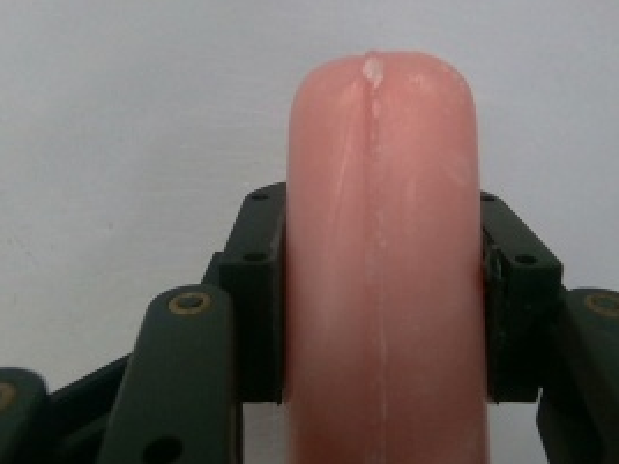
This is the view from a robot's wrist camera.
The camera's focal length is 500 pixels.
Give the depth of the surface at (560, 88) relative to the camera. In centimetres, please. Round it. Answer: 13
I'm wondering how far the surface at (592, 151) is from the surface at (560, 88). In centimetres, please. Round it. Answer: 2
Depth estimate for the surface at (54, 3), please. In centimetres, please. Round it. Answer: 13
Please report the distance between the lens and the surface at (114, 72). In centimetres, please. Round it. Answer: 13
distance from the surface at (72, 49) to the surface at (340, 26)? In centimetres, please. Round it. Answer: 7
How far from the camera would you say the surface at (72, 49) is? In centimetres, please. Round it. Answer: 13
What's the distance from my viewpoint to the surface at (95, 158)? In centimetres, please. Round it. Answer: 13
